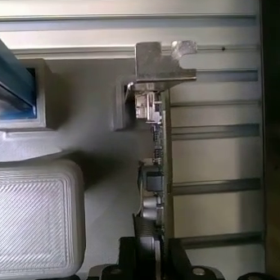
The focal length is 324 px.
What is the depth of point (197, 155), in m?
0.23
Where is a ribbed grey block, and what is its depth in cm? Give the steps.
Position in the image: (25, 219)
Opposite edges: (22, 163), (26, 277)
Size in the image = sqrt((26 - 22)^2 + (277 - 163)^2) = 114 px
Physical size ≈ 2.8 cm
Distance from the camera = focal length * physical size / size in the image = 324 * 2.8 / 114 = 8.0 cm
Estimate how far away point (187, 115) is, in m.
0.23
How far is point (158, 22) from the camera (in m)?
0.23
